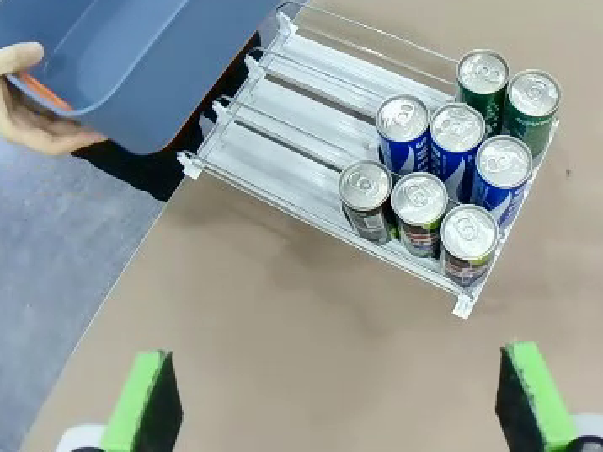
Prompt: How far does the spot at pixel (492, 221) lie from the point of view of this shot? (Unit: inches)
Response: The camera is 20.6 in from the spot at pixel (492, 221).

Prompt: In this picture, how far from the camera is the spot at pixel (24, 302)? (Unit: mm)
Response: That's 1732 mm.

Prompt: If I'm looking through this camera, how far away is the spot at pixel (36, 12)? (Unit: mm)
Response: Its depth is about 528 mm.

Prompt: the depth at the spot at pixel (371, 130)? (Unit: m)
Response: It's about 0.704 m away.

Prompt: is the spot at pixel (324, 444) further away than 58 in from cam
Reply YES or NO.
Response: NO

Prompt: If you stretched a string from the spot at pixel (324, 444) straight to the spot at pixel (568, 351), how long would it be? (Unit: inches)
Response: Best guess: 10.8 in.

